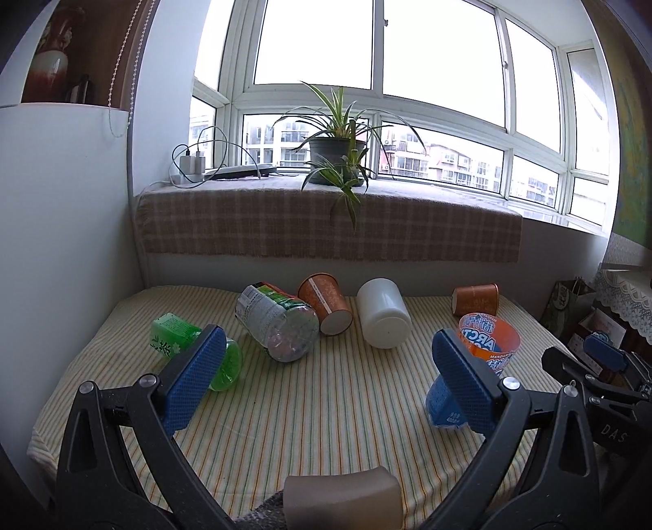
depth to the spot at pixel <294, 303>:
11.3 inches
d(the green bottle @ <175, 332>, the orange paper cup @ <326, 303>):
8.1 inches
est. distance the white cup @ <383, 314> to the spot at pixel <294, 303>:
4.6 inches
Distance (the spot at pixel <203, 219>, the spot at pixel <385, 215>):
13.8 inches
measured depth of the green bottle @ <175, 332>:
9.6 inches
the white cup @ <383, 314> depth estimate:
12.4 inches
